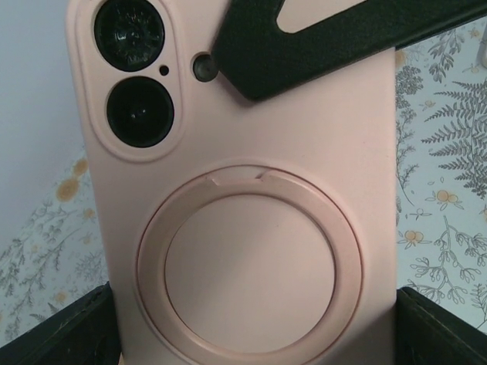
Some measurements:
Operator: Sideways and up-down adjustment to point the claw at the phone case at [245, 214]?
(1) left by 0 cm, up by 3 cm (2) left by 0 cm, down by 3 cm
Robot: 1
